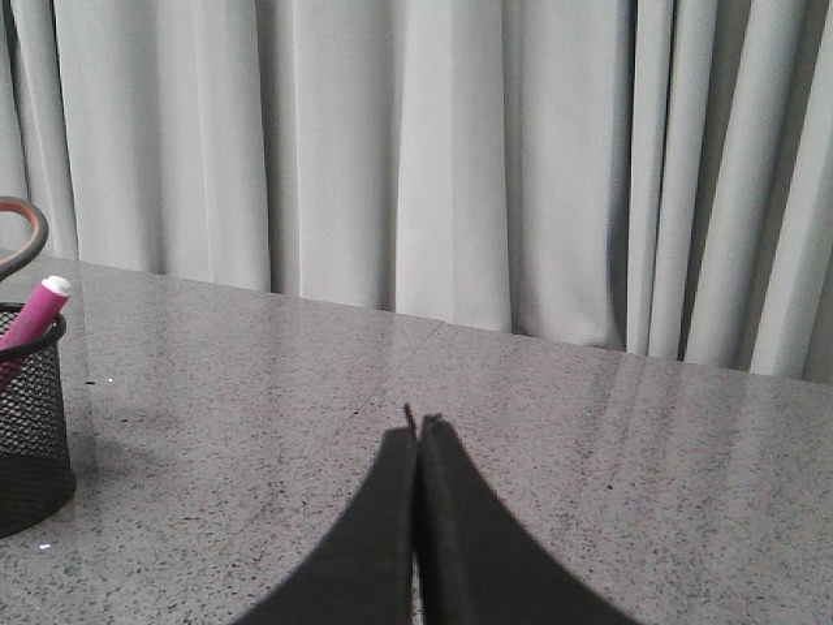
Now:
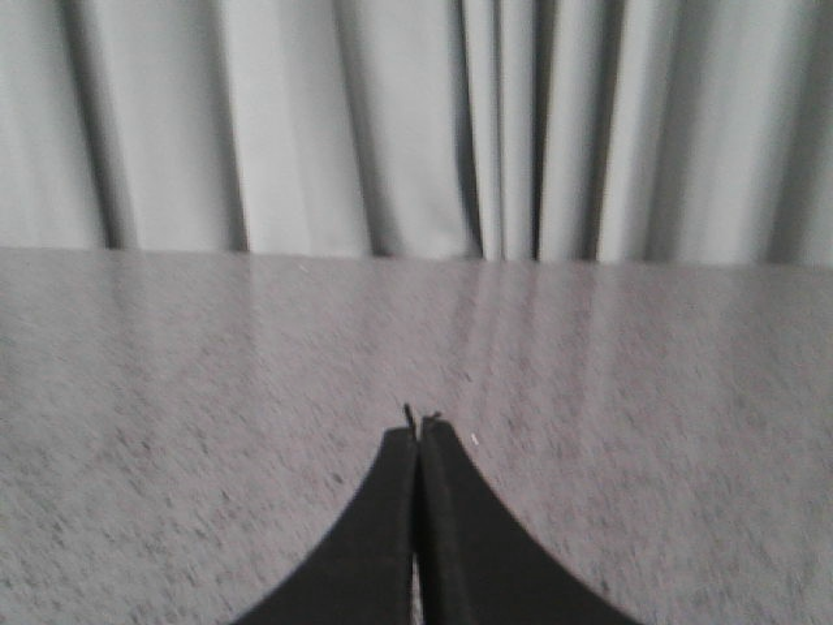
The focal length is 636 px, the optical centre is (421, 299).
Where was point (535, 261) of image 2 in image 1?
[680, 362]
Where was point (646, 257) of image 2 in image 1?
[803, 377]
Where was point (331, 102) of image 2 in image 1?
[492, 184]
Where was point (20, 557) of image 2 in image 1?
[196, 593]
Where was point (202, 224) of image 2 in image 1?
[356, 282]
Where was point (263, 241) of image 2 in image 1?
[409, 304]
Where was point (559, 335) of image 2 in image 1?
[706, 451]
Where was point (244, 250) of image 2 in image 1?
[390, 310]
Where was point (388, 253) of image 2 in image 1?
[527, 332]
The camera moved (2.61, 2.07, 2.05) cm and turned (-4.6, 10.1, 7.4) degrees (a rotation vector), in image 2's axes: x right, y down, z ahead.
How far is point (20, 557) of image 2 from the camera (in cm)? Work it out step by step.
Match in image 1: (196, 593)
Lens distortion: small
Without the rotation = (196, 593) rotated by (4.6, -10.1, -7.4) degrees = (111, 587)
Disparity in x = 111 − 20 = 91 px
Pixels from centre = 111 − 421 = -310 px
Depth = (focal length × move right − pixels from centre × move ahead) ÷ disparity = (636 × 2.61 − (-310) × 2.05) ÷ 91 = (1659.96 − (-635.5)) ÷ 91 = 2295.46 ÷ 91 = 25.2 cm
